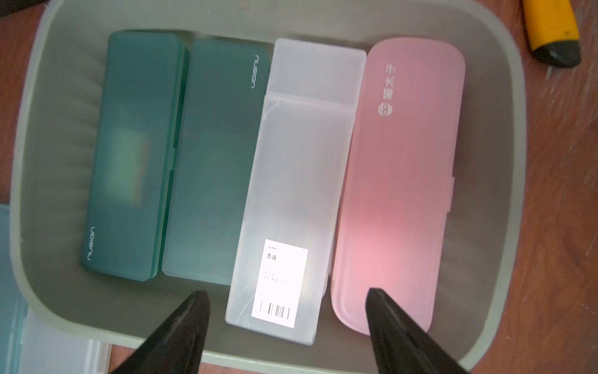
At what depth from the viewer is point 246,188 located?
0.620 feet

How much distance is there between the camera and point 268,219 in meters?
0.164

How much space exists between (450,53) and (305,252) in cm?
18.0

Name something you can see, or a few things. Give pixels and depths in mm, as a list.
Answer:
- shallow grey-green plastic storage box (42,135): 167 mm

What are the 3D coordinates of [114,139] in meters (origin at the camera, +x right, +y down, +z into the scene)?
(-0.155, -0.037, 0.184)

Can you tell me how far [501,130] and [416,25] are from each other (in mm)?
94

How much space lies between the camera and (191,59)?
7.40 inches

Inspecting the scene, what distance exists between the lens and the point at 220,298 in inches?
7.50

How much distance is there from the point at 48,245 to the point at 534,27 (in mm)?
461

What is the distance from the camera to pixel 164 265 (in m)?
0.184

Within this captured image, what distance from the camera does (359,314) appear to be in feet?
0.542

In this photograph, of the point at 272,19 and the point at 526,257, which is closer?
the point at 272,19

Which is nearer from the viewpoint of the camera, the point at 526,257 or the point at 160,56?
the point at 160,56

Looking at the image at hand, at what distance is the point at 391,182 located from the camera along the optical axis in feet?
0.536

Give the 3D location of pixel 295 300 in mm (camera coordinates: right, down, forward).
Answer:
(4, 83, 160)

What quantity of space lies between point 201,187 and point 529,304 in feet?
1.100

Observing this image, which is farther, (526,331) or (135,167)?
(526,331)

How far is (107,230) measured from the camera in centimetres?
18.3
